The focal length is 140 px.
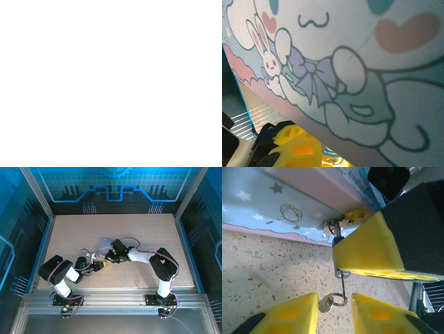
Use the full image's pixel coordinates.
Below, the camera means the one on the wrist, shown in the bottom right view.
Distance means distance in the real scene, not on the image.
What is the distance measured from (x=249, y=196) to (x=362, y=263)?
0.07m

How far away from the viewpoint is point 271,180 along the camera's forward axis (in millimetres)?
62

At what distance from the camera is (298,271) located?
0.13 m

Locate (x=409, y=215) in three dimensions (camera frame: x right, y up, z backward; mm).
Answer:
(43, 19, -76)

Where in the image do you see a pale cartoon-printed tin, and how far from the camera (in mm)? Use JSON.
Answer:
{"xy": [274, 201], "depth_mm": 75}

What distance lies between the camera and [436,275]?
0.07 metres

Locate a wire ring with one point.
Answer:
(340,301)

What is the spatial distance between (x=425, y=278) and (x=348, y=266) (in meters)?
0.05

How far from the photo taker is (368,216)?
107 mm

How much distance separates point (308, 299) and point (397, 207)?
0.07m

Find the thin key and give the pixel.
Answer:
(343, 285)

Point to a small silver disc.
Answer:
(325, 304)

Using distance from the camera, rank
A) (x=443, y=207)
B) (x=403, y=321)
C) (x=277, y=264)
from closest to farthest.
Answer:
(x=403, y=321)
(x=443, y=207)
(x=277, y=264)

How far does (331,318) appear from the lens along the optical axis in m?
0.14

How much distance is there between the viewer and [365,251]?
7.7 cm

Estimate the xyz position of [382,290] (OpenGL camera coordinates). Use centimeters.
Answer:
(9.8, -7.9, -26.7)

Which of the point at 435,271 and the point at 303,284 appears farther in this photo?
the point at 303,284

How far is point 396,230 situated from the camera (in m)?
0.07

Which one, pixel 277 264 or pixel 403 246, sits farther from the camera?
pixel 277 264

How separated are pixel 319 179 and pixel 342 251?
1.65 inches

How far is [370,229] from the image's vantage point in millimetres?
77

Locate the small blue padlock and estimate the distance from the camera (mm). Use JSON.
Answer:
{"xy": [337, 241], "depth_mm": 94}
